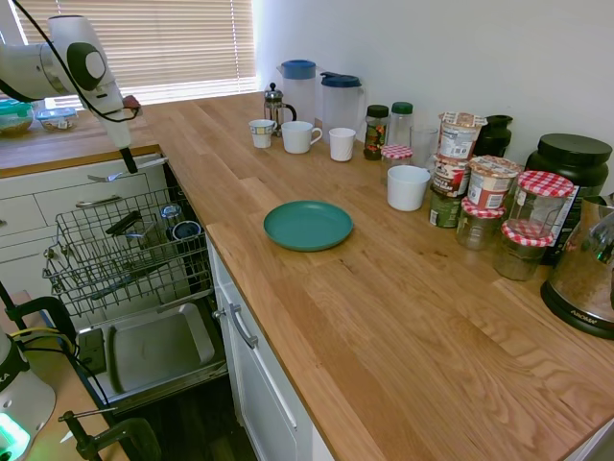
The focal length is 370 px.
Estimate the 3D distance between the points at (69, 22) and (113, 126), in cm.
20.2
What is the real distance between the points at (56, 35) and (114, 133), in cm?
19.9
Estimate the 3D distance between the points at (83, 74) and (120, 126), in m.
0.13
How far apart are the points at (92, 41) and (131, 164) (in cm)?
28.7
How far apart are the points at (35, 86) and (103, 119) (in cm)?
12.6
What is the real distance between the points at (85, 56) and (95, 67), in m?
0.03
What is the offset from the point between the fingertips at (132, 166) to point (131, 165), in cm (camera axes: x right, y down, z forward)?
0.3, 0.0, -1.3
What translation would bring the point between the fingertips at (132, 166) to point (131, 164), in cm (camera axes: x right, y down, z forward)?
0.4, -0.2, -1.4
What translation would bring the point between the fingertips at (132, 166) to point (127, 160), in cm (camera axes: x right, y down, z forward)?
-0.2, -1.0, -2.8
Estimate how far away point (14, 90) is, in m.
0.70
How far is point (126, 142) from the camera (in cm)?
83.5
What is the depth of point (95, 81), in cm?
73.7
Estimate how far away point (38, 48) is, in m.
0.69
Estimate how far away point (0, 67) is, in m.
0.67
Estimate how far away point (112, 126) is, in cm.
80.7
